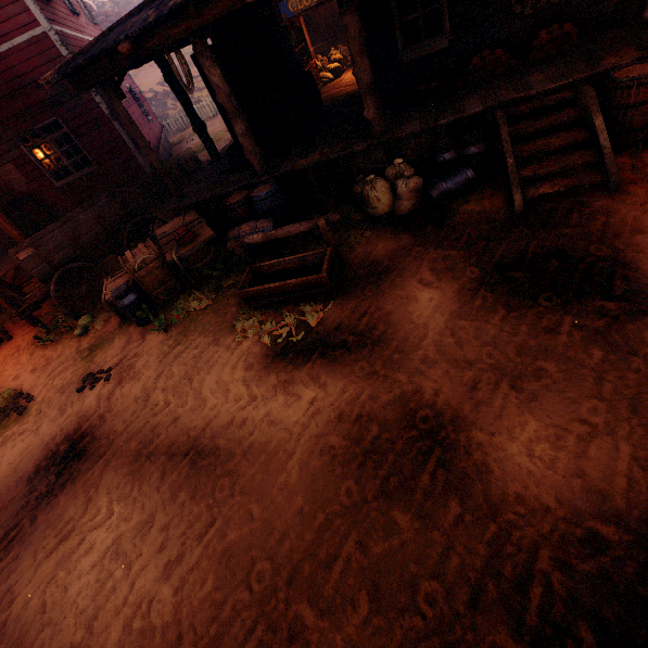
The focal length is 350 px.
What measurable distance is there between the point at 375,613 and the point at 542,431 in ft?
6.36

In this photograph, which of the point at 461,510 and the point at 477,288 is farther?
the point at 477,288

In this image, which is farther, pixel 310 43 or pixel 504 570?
pixel 310 43

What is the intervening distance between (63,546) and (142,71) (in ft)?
125

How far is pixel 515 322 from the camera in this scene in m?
3.76

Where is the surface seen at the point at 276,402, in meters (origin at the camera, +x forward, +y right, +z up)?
(4.21, -0.57, -0.94)

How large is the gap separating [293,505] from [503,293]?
10.8 ft

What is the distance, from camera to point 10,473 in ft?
16.8

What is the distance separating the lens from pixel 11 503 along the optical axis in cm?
470

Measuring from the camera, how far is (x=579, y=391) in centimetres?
303

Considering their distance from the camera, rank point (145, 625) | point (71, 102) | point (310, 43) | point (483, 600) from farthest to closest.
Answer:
1. point (310, 43)
2. point (71, 102)
3. point (145, 625)
4. point (483, 600)

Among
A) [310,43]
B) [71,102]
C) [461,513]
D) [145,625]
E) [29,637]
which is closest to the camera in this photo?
[461,513]

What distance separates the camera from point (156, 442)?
448cm

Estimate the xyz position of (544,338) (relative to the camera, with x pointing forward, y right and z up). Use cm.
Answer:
(350, 226, -15)

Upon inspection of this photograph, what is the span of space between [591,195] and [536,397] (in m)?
3.41

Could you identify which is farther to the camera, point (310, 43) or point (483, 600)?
point (310, 43)

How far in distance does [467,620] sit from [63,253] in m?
8.76

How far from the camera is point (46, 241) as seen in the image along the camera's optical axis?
8.26 meters

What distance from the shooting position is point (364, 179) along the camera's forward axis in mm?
6490

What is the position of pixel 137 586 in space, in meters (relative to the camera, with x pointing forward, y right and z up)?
(3.28, -1.73, -2.44)

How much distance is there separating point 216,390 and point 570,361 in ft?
13.6

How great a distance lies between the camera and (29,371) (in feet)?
23.4

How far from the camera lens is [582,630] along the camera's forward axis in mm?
2066
